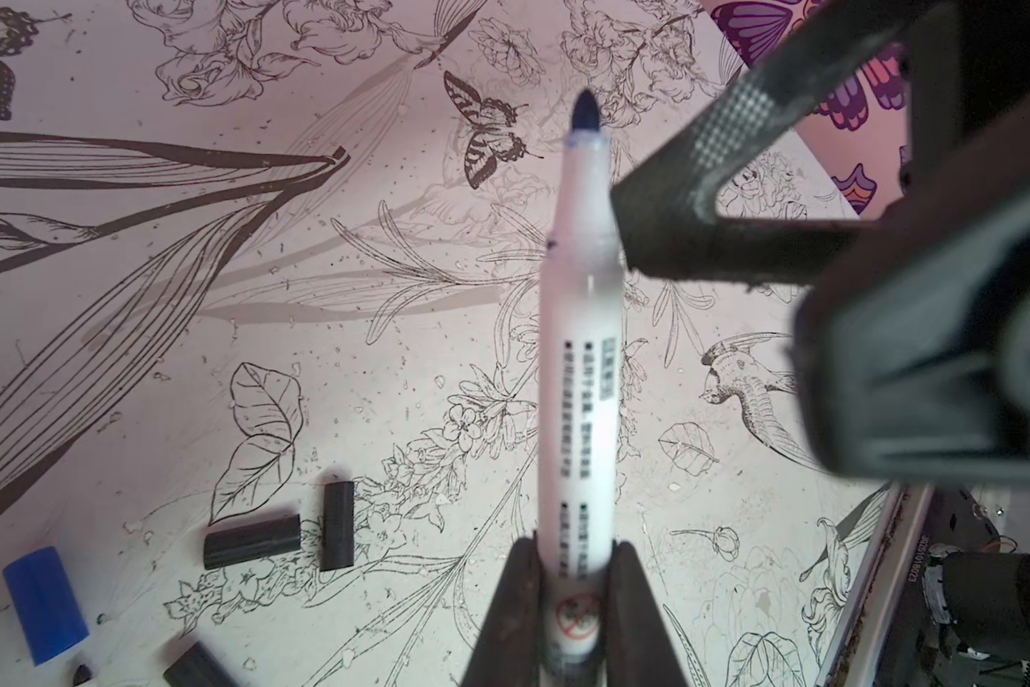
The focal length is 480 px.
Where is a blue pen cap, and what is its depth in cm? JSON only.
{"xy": [38, 585], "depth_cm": 17.1}
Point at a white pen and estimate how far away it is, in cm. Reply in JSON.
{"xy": [581, 267], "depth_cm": 7.1}
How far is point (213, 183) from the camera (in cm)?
25.4
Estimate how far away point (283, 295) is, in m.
0.250
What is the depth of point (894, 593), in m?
0.359
